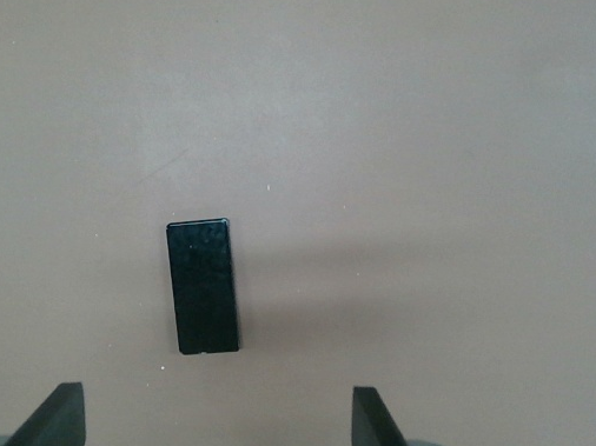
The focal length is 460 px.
[request] can u tell if the phone at (198,244) is left or right of gripper
Tell me briefly.
[reply] To bring the tool in line with the phone at (198,244), nudge it left.
[request] Depth to the phone at (198,244), please. A rough figure will do. Tell me briefly.
[reply] The phone at (198,244) lies at roughly 524 millimeters from the camera.
